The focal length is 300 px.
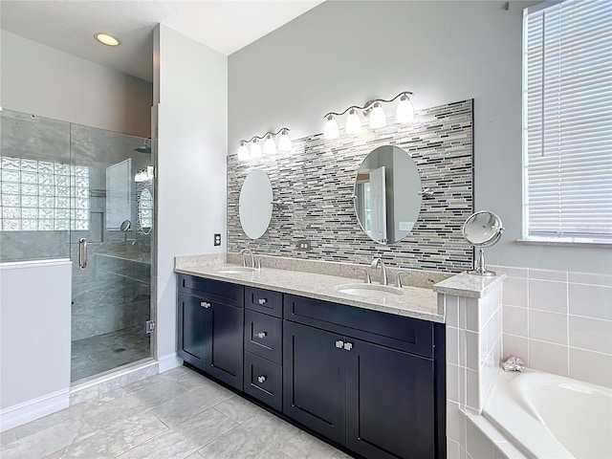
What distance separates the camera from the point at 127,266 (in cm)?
309

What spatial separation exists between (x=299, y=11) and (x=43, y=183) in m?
2.81

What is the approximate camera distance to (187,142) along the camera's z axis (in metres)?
2.86

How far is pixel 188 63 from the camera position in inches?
113

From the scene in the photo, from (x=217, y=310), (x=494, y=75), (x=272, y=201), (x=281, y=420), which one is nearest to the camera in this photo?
(x=494, y=75)

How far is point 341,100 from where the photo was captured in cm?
231

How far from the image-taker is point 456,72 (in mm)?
1775

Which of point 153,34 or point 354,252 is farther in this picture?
point 153,34

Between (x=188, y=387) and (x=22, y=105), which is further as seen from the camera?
(x=22, y=105)

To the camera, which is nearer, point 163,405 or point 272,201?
point 163,405

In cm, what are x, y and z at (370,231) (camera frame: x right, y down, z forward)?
(46, 2, 215)

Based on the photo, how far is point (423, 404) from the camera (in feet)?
4.47

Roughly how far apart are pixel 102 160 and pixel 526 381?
3838 millimetres

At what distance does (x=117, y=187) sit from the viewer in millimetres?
3107

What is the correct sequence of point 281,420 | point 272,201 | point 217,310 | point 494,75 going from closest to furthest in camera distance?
point 494,75
point 281,420
point 217,310
point 272,201

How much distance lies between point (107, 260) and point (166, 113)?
5.42 ft

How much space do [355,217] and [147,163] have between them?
2008 millimetres

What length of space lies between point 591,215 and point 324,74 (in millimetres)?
1946

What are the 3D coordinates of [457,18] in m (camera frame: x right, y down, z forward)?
(0.89, -1.24, 1.78)

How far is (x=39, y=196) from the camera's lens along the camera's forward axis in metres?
2.83

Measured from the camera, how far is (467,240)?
161 centimetres

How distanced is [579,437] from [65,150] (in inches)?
167

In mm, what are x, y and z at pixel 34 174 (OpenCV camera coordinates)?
(-2524, -512, 2816)
